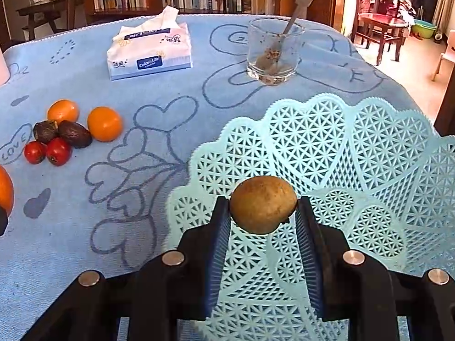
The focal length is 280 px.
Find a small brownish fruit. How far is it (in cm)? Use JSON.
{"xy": [262, 201], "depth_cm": 11.5}
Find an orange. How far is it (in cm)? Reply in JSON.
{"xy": [104, 121], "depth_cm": 26.1}
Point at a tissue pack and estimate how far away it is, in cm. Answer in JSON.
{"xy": [137, 52], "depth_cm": 36.2}
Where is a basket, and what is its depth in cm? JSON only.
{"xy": [410, 199], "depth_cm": 19.5}
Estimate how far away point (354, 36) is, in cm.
273.0
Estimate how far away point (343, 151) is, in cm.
23.2
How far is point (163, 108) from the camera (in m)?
0.31
